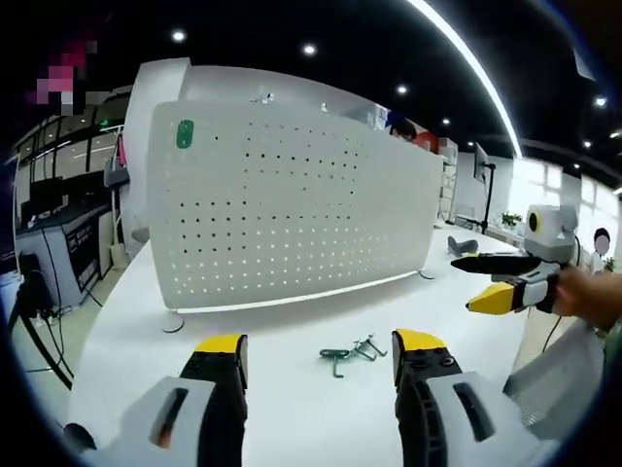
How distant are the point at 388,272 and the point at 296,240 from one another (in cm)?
29.3

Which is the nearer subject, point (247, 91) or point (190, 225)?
point (190, 225)

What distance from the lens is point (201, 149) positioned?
0.255m

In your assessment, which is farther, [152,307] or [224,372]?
[152,307]

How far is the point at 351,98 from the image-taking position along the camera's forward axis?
2829mm

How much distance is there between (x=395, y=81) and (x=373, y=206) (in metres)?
3.423

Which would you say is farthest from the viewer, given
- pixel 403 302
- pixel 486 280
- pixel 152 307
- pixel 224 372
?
pixel 486 280

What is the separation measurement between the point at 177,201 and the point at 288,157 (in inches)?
7.66

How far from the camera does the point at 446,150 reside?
3882 millimetres

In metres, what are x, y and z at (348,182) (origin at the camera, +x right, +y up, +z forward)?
(0.062, 0.108, 0.387)

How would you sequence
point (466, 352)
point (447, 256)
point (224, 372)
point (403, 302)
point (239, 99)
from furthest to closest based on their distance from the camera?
point (239, 99) > point (447, 256) > point (403, 302) > point (466, 352) > point (224, 372)

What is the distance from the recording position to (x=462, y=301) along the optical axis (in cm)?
43.7

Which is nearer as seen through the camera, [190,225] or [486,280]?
[190,225]

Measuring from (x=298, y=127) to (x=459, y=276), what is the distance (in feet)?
2.215

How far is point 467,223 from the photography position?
1.669m

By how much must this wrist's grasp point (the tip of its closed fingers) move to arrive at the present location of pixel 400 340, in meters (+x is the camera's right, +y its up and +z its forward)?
(0.047, -0.003, -0.032)

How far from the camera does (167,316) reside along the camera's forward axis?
29.0 centimetres

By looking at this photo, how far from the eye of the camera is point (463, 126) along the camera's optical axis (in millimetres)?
3275

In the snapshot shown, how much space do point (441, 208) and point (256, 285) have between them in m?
4.636

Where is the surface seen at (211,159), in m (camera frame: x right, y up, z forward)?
(-0.160, 0.120, 0.267)

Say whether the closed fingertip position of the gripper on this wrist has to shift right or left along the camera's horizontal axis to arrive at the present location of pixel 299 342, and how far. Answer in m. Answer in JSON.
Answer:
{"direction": "left", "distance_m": 0.024}

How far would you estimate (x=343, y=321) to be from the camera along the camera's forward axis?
1.201ft

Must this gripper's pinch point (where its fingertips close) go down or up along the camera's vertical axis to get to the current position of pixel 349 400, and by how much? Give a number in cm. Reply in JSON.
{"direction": "down", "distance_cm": 15.7}

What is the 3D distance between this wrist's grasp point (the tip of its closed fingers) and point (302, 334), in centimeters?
23.1

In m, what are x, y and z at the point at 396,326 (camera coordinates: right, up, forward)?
(0.156, -0.172, 0.354)

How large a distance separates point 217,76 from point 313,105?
149.1cm

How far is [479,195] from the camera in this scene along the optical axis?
148.98 inches
